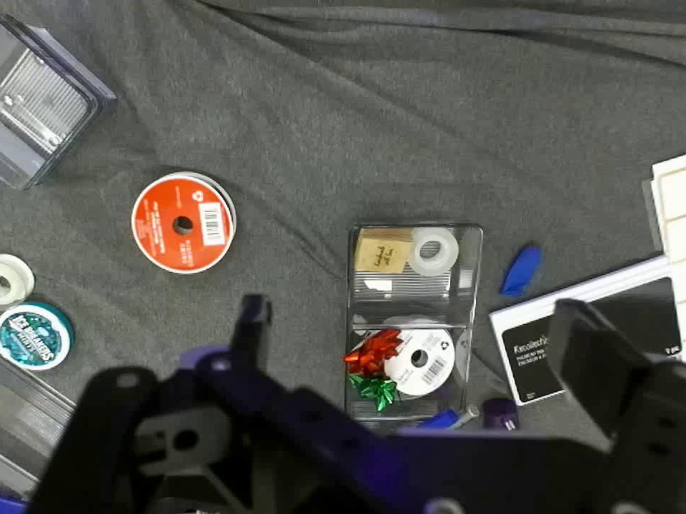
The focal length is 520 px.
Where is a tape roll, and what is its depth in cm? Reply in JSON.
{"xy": [429, 266], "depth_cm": 55.6}
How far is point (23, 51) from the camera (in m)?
0.472
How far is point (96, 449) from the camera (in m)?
0.088
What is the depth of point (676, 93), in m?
0.514
